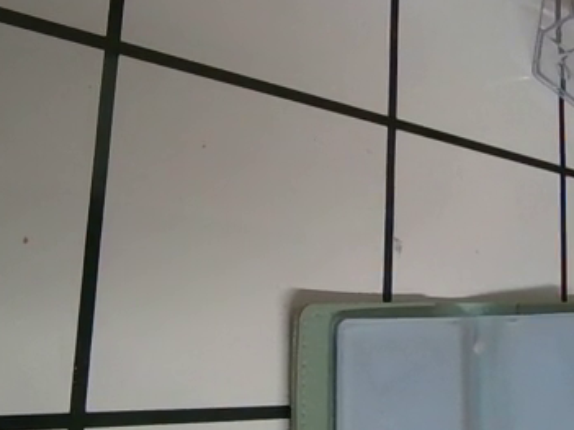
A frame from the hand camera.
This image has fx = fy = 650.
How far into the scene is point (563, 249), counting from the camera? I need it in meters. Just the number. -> 0.27
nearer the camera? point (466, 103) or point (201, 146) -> point (201, 146)
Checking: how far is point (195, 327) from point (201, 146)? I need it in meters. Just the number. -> 0.05
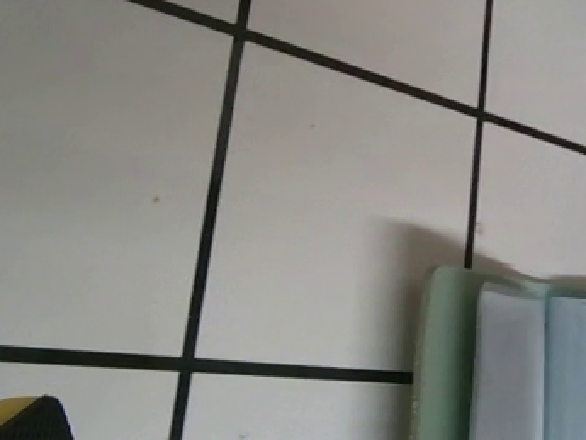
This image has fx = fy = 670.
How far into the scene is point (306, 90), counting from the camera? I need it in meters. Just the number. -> 0.22
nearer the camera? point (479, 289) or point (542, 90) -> point (479, 289)
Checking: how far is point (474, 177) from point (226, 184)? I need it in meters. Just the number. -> 0.10
